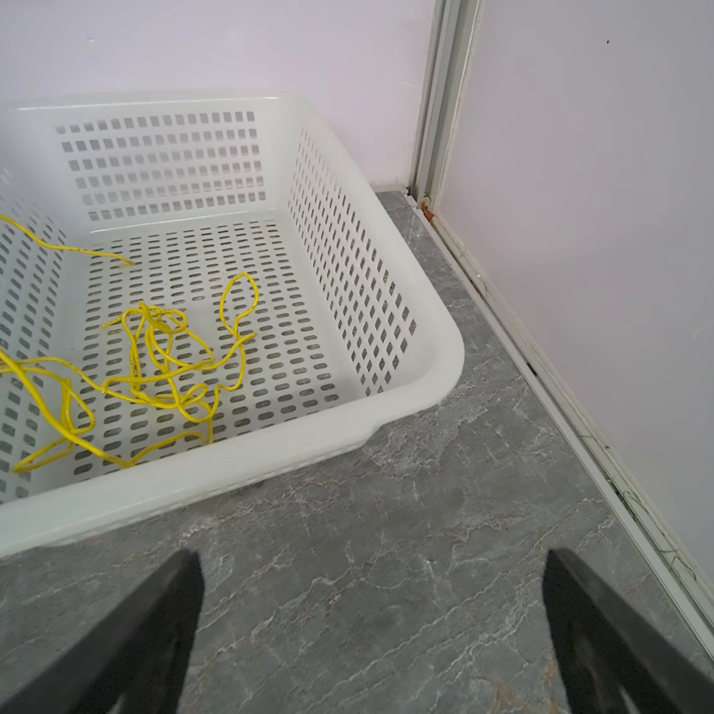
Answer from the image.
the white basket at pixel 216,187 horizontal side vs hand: Left
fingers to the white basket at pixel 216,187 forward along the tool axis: 14.2 in
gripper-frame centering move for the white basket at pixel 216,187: Left 5.9 in and up 1.5 in
